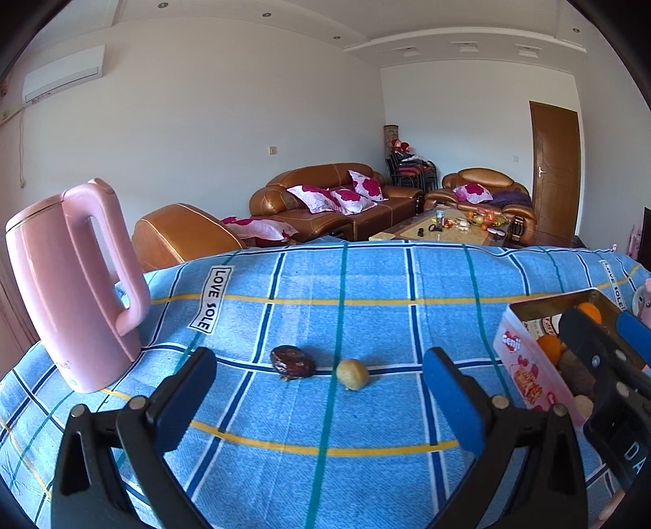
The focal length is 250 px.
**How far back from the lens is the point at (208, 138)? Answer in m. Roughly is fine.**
roughly 1.8 m

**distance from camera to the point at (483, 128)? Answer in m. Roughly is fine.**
roughly 2.7 m

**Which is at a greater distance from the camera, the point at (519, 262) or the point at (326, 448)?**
the point at (519, 262)

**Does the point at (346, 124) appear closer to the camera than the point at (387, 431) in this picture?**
no

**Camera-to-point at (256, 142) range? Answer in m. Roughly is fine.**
roughly 2.2 m

